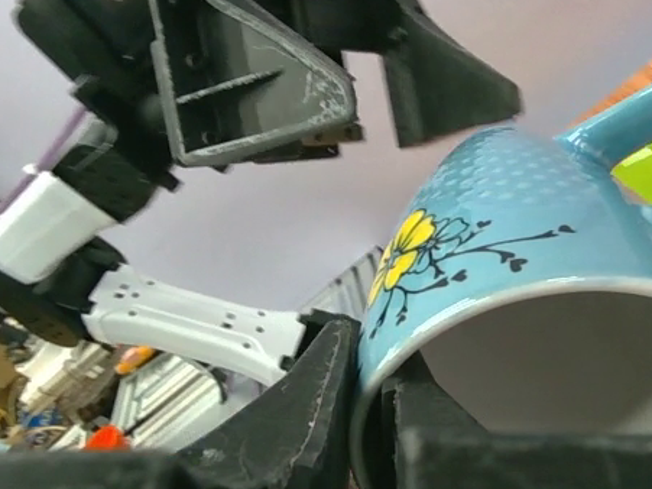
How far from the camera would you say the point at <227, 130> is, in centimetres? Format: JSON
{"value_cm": 24.9}
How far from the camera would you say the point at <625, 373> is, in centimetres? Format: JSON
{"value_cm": 13.3}
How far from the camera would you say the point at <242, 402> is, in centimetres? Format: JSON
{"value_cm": 85.4}
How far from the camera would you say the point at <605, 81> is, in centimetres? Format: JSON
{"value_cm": 78.3}
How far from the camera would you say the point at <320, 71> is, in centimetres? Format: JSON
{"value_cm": 20.7}
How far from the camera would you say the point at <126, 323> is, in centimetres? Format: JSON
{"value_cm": 57.5}
